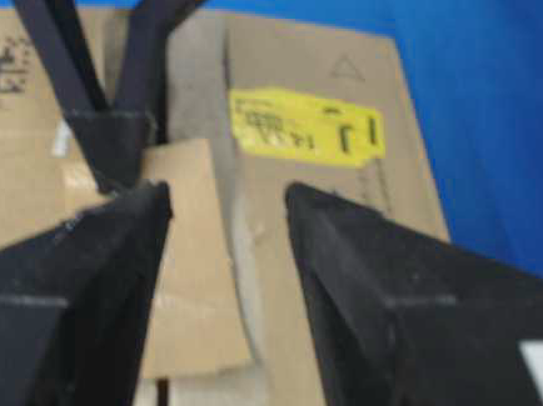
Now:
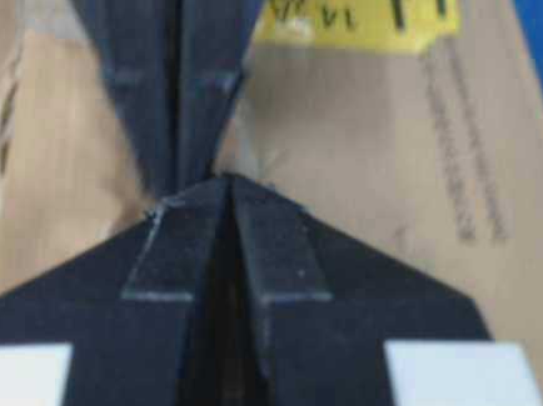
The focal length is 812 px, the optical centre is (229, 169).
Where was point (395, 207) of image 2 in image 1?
hidden
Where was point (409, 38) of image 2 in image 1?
[352, 158]
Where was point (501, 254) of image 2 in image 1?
hidden
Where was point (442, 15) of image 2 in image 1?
[373, 143]
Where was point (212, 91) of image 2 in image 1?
moved
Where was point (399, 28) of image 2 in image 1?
[345, 150]
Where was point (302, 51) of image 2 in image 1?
[279, 166]
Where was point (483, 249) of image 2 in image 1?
hidden
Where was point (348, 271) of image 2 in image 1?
on the gripper
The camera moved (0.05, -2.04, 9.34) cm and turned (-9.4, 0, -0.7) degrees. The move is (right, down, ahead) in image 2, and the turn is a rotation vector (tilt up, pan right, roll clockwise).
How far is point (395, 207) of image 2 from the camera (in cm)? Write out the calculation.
In image 1: hidden, so can't triangulate
Depth ≈ 18.2 cm
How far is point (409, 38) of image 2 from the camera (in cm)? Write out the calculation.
In image 1: (352, 158)
Lens distortion: small
With the camera's turn undone = (352, 158) rotated by (9.4, 0, 0.7) degrees = (355, 25)
Parallax in x = 355 - 409 = -54 px
Pixels from centre = 355 - 229 = 126 px
Depth = (focal length · move right - pixels from centre · move ahead) / parallax = (812 · 0.05 - 126 · 9.34) / (-54) = (40.6 - 1176.84) / (-54) = -1136.24 / (-54) = 21.0 cm
